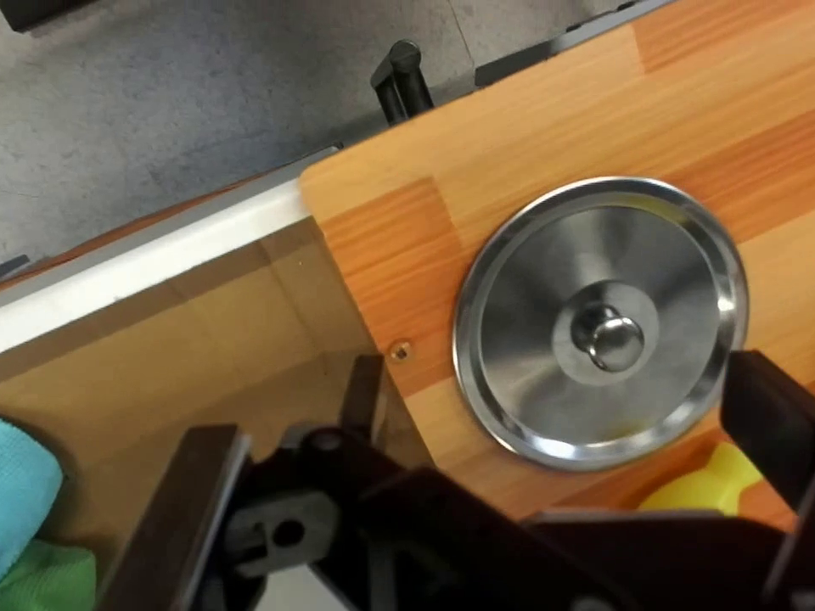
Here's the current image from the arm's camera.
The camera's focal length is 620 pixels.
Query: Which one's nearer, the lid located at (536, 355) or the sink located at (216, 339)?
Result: The lid
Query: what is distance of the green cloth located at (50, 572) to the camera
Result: Around 26.8 centimetres
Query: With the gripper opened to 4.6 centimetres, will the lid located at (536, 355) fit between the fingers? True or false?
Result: False
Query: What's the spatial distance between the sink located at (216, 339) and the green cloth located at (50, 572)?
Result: Around 12.0 centimetres
